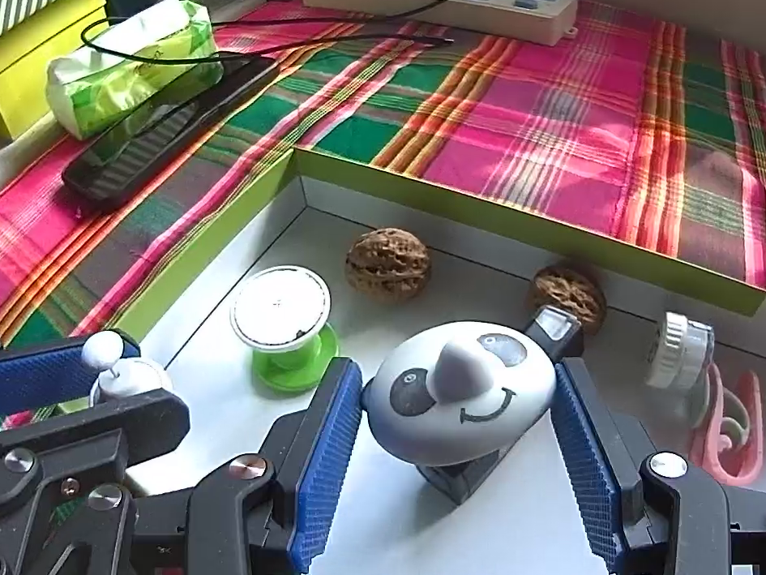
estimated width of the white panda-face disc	4 cm
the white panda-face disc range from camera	10 cm
